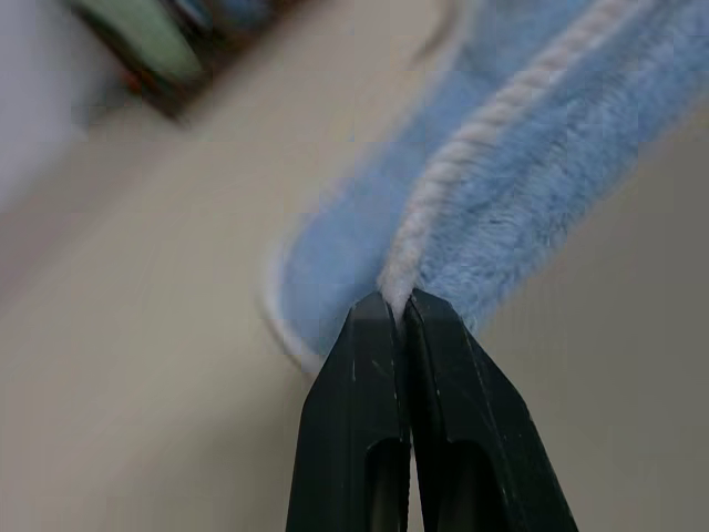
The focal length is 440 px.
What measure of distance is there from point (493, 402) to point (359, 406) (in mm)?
20

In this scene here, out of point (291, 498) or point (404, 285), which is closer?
point (291, 498)

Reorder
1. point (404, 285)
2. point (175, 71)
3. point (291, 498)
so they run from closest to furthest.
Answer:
1. point (291, 498)
2. point (404, 285)
3. point (175, 71)

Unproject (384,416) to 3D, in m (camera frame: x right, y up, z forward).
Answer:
(0.004, -0.021, 0.061)

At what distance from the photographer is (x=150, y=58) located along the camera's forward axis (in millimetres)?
351

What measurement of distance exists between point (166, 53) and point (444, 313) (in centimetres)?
35.4

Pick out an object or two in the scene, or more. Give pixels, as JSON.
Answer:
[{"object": "pale cream hem", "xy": [466, 154]}]

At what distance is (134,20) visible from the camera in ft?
1.049

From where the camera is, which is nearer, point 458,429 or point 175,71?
point 458,429

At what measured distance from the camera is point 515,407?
64mm

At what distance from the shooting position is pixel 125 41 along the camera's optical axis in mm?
351

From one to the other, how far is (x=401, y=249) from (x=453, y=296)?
17 millimetres

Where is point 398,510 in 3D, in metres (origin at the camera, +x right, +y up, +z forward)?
(0.006, -0.035, 0.063)

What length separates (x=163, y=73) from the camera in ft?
1.191

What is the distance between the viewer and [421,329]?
76mm

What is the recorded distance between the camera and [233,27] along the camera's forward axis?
38.2 centimetres

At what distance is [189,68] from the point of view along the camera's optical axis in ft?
1.191

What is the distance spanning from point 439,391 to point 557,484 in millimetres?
19
